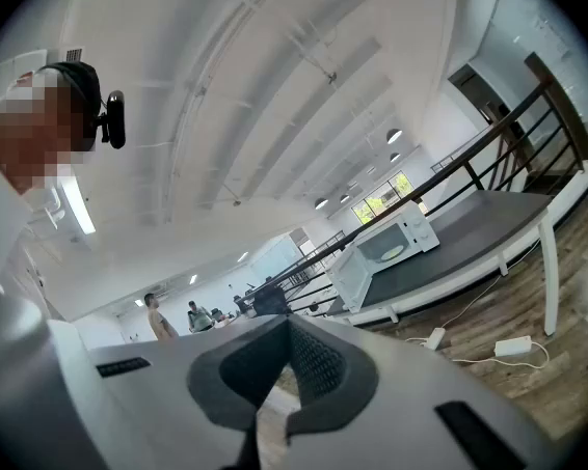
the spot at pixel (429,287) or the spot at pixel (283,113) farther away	The spot at pixel (283,113).
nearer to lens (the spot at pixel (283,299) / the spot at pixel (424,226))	The spot at pixel (424,226).
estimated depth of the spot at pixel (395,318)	4 ft.
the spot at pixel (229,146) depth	10 ft.
